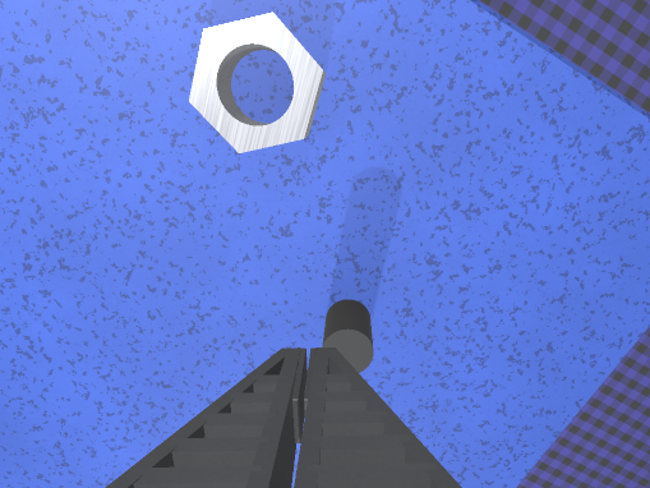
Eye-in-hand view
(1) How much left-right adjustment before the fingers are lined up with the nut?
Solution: My estimate is 32 mm left.
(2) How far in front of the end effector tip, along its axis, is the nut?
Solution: Around 68 mm to go.
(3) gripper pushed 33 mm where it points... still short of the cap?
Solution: Yes.
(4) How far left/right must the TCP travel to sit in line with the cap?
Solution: About 10 mm right, I think.
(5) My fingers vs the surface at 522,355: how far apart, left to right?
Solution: It's 84 mm right.
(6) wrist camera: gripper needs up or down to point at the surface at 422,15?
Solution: Shift up, then it points at the surface at 422,15.
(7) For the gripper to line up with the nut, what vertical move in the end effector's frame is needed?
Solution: Shift 65 mm up to line up.
